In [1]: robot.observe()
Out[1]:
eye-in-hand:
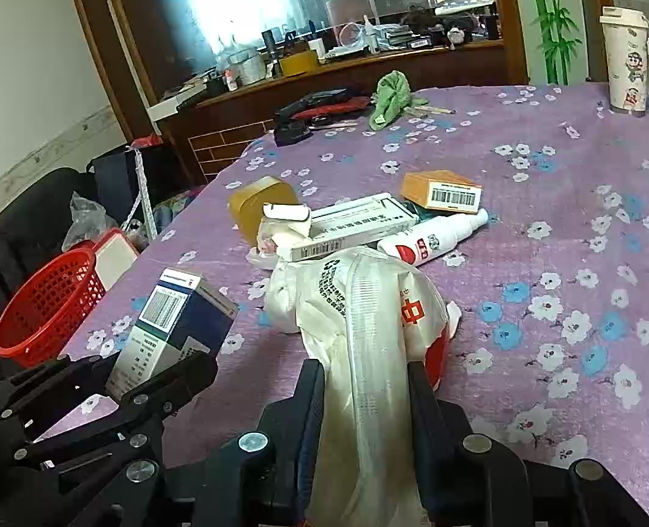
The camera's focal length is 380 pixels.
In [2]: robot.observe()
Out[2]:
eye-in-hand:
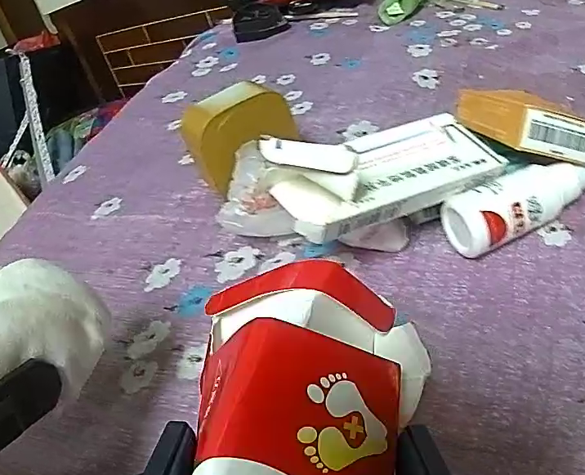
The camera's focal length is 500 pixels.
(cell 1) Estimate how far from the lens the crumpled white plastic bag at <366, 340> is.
Looks like 11.4 cm.
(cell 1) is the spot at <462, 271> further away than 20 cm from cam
yes
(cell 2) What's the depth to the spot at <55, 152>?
The spot at <55, 152> sits about 104.9 cm away.
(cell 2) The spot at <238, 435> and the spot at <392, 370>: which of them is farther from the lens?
The spot at <392, 370>, by depth.
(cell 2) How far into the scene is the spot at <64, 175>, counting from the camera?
Maybe 43.7 cm.
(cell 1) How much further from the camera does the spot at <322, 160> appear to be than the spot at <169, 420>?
Close to 30.4 cm.
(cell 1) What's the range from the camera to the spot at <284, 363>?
Depth: 25.9 cm.
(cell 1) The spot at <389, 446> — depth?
Roughly 9.2 cm from the viewpoint.
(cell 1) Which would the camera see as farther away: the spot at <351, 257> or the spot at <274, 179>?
I'd go with the spot at <274, 179>.
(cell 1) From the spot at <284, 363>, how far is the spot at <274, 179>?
Approximately 19.3 cm.
